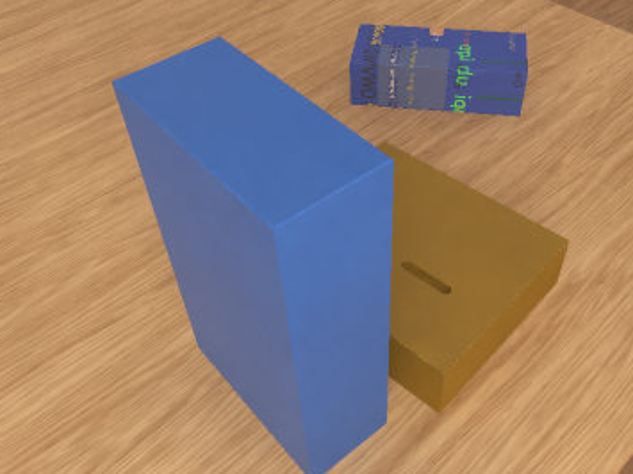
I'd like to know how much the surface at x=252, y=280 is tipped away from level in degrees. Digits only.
90
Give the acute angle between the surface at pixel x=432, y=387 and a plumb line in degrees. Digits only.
0
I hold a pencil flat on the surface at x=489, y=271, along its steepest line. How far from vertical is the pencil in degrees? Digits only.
90
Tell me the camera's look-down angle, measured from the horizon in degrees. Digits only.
46
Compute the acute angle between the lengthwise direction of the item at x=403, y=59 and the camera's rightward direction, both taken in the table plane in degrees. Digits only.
11
